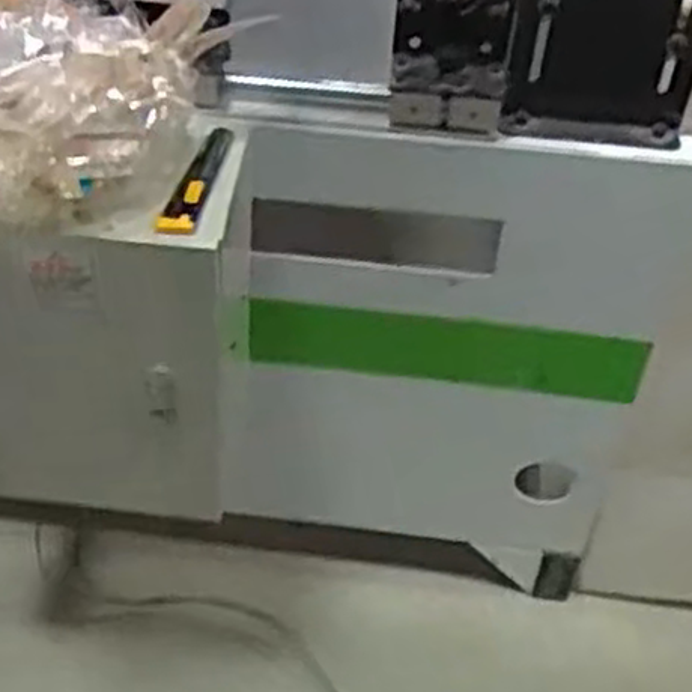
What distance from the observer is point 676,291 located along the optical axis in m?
1.255

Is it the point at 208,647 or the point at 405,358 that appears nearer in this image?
the point at 405,358

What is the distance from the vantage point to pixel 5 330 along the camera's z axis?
1099mm

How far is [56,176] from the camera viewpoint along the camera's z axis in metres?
0.937

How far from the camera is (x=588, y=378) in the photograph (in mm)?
1342

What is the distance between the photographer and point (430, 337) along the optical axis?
4.334ft

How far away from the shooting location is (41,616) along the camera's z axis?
150.3 cm

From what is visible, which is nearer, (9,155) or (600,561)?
(9,155)

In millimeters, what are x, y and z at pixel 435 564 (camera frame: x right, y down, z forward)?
(130, 320, 1697)

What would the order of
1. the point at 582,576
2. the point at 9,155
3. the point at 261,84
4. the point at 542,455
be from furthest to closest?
the point at 582,576, the point at 542,455, the point at 261,84, the point at 9,155

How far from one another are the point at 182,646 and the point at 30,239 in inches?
27.91

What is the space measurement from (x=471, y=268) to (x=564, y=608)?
0.588 metres

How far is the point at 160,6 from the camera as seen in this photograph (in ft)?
3.585

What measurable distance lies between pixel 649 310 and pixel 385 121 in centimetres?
37.4

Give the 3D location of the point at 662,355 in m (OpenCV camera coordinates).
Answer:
(0.355, 0.010, 1.310)

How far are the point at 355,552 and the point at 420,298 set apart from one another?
55.5 cm

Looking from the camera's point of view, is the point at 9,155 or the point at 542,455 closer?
the point at 9,155

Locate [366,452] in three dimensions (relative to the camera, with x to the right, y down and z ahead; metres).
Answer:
(0.025, 0.133, 1.443)

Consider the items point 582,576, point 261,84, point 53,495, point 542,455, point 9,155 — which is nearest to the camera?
point 9,155

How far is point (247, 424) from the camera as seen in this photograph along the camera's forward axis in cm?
141.0

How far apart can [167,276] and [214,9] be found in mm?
283

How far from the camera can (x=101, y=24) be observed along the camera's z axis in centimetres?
96.0

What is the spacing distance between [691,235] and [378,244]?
0.326 metres
